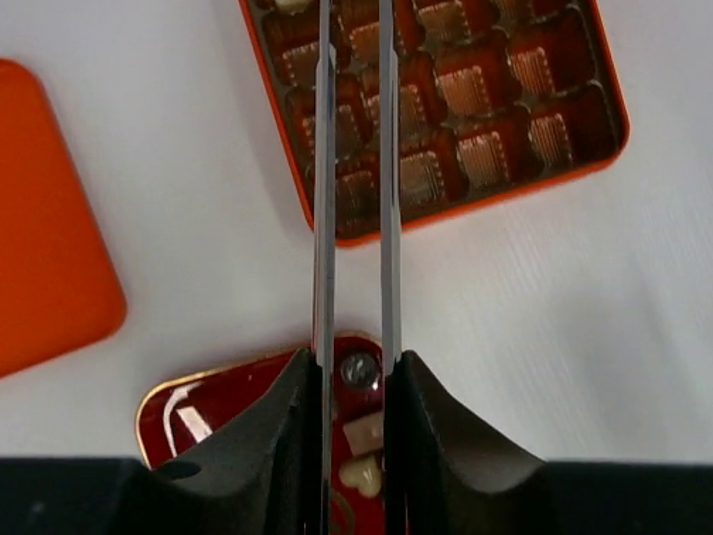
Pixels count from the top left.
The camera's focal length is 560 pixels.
What's the depth of the spot at column 296, row 428 in this frame?
=> 0.095 m
What's the depth of the spot at column 30, row 135 in this frame?
=> 0.356 m
What's the depth of the spot at column 671, row 442 in this frame?
=> 0.355 m
What's the depth of the spot at column 579, row 24 in this frame?
=> 0.309 m
What's the depth of the spot at column 285, row 300 in this frame?
=> 0.357 m
What's the depth of the spot at column 286, row 457 in this frame?
=> 0.083 m
